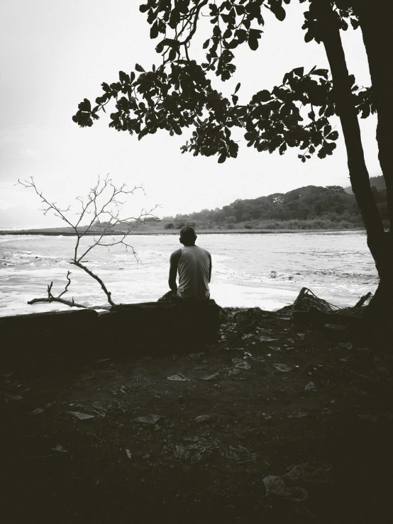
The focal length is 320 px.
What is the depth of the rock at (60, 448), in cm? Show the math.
Endpoints: (52, 448), (67, 451)
True size ≈ 11.2 cm
Size in pixels = √((67 − 52)² + (451 − 448)²) = 15 px
Depth = focal length × true size ÷ size in pixels = 320 × 11.2 ÷ 15 = 238.9 cm
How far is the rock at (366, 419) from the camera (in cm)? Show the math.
Endpoints: (357, 416), (377, 420)
True size ≈ 16.5 cm
Size in pixels = √((377 − 357)² + (420 − 416)²) = 20 px
Depth = focal length × true size ÷ size in pixels = 320 × 16.5 ÷ 20 = 264.0 cm
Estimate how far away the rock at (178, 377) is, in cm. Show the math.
Endpoints: (166, 377), (190, 379)
True size ≈ 25.2 cm
Size in pixels = √((190 − 166)² + (379 − 377)²) = 24 px
Depth = focal length × true size ÷ size in pixels = 320 × 25.2 ÷ 24 = 336.0 cm
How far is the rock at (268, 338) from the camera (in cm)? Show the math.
Endpoints: (258, 339), (278, 338)
True size ≈ 28.1 cm
Size in pixels = √((278 − 258)² + (339 − 338)²) = 20 px
Depth = focal length × true size ÷ size in pixels = 320 × 28.1 ÷ 20 = 449.6 cm
